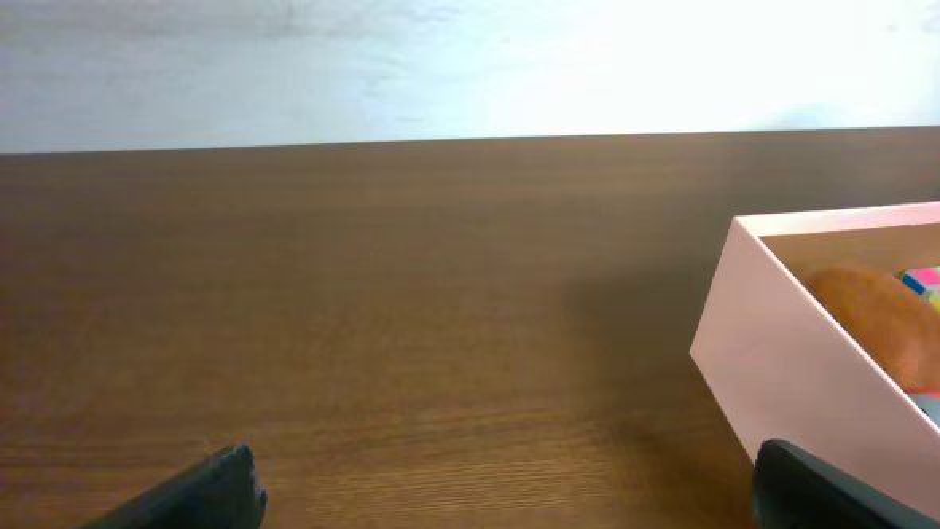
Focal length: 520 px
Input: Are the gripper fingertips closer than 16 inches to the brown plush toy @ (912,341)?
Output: yes
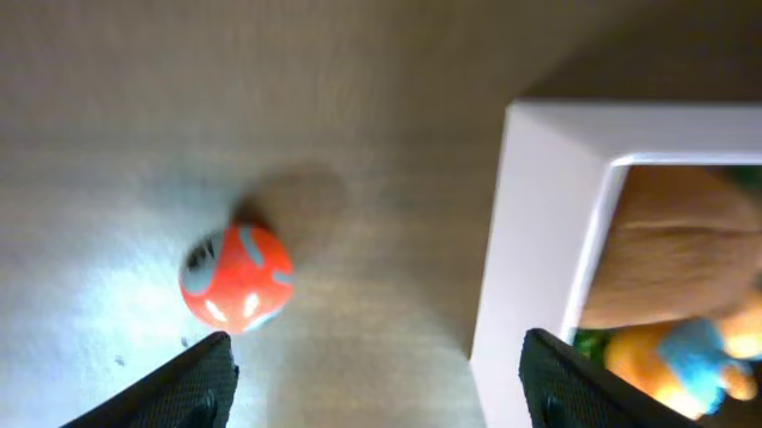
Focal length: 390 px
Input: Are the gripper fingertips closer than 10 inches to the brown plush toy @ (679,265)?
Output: yes
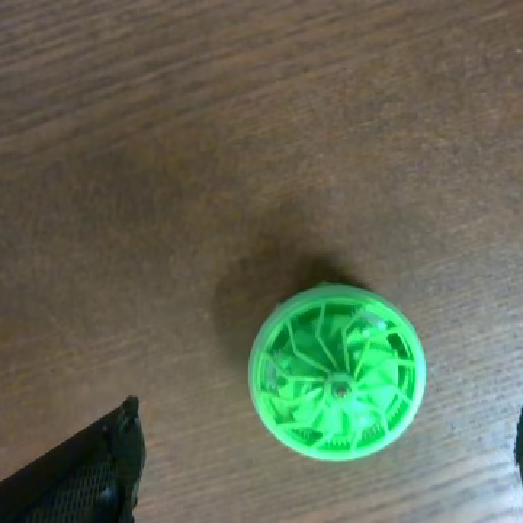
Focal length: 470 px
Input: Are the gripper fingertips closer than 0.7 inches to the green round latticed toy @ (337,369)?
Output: no
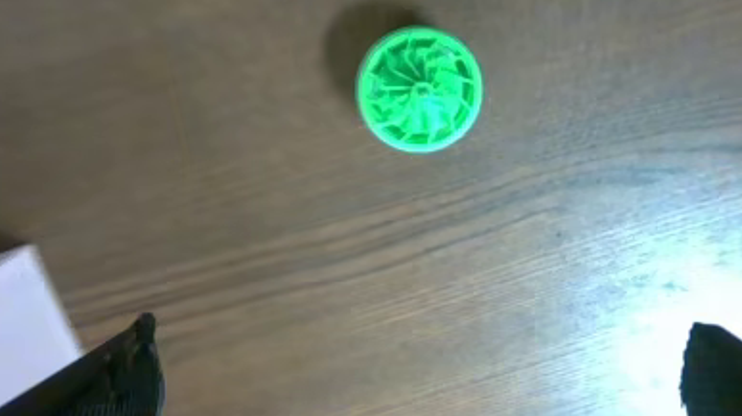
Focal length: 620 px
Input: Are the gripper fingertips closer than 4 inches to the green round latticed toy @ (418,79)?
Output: no
